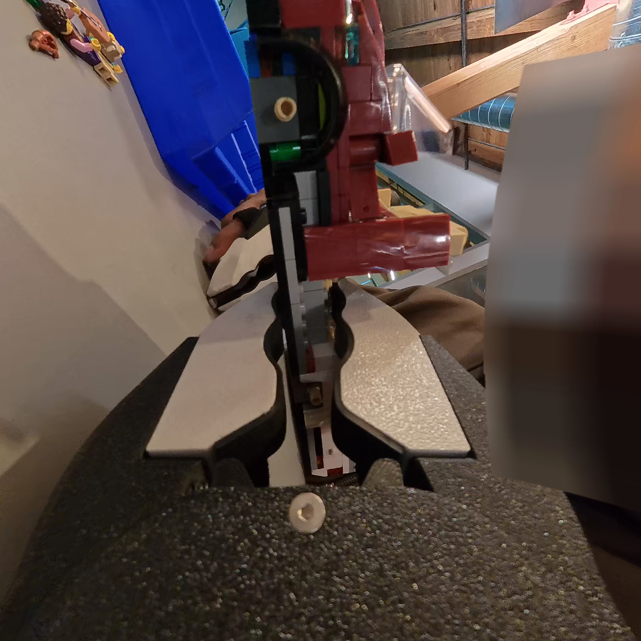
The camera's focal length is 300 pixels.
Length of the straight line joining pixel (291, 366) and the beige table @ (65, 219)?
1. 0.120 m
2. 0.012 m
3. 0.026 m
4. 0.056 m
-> 1.
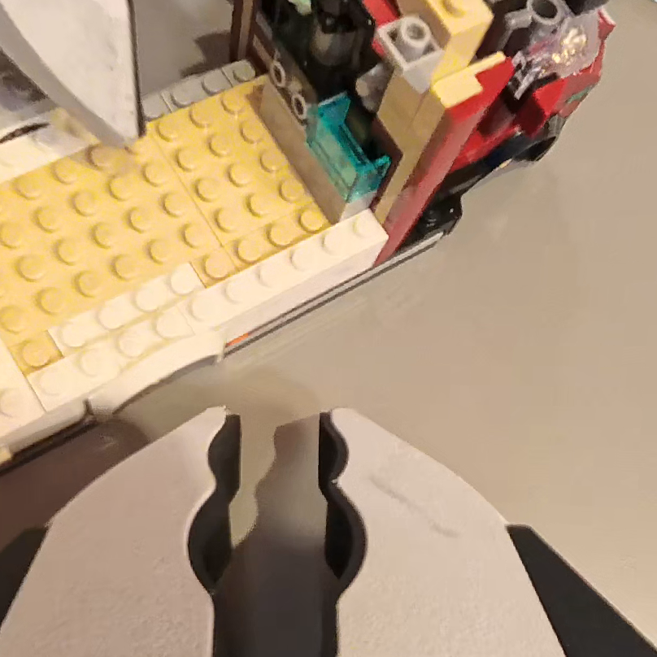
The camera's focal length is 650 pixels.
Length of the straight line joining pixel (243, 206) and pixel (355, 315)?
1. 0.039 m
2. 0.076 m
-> 1.
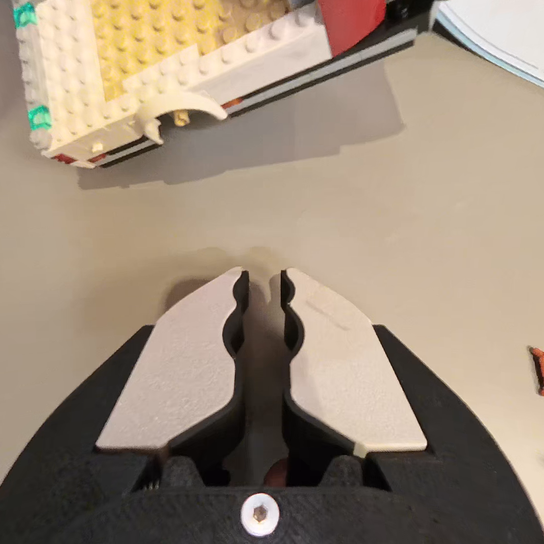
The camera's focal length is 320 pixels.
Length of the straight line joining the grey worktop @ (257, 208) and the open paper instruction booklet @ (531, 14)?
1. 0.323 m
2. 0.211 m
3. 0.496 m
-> 2.
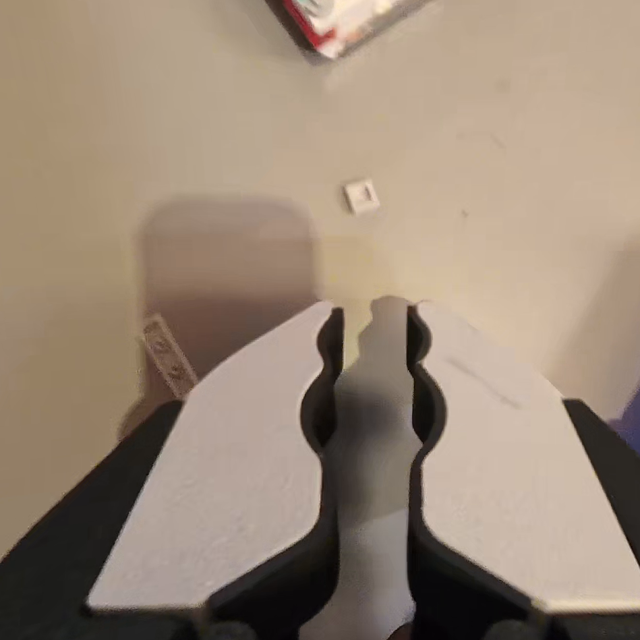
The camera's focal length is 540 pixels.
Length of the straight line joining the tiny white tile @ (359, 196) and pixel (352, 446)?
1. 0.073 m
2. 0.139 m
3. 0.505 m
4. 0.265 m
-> 1.
